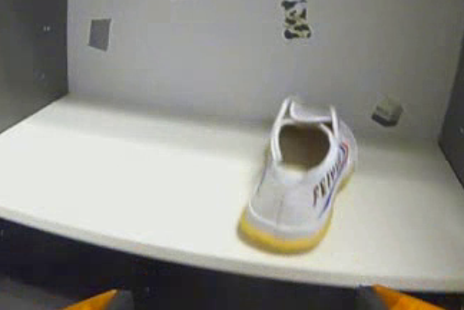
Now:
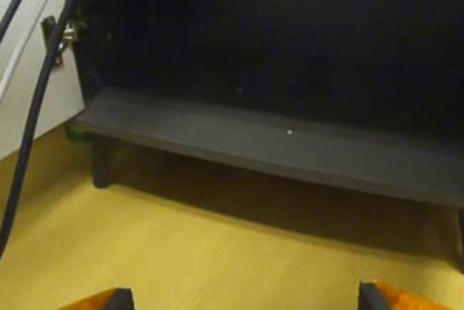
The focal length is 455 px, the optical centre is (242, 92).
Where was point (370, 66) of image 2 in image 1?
hidden
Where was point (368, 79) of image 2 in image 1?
hidden
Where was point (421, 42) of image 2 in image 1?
hidden
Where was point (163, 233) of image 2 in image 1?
out of view
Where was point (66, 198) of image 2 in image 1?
out of view
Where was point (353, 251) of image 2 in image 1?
out of view
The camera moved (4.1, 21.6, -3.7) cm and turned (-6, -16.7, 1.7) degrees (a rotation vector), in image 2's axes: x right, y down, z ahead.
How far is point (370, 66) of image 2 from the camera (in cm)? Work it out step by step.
In image 1: hidden, so can't triangulate
Depth by eye ≈ 60.7 cm
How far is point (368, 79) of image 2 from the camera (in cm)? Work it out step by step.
In image 1: hidden, so can't triangulate
Depth by eye ≈ 56.6 cm
